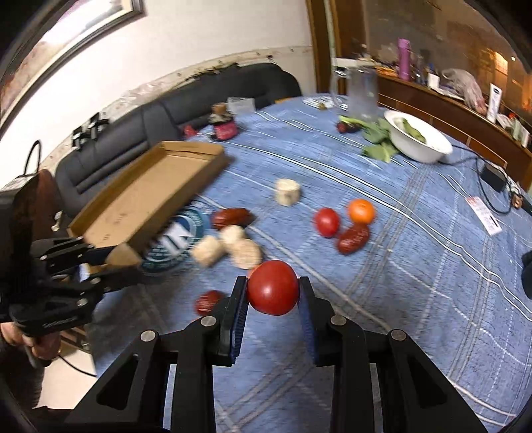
(1) Could a parallel gripper set to 2.3 inches close around the red tomato @ (273, 291)? Return JSON.
Solution: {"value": true}
(2) Say how far the tray @ (143, 197) is from the black sofa @ (166, 113). Give it in inches. Return JSON.
Solution: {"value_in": 38.2}
(3) Would you say the tray @ (143, 197) or the red tomato @ (273, 291) is farther from the camera? Return JSON.
Solution: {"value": "tray"}
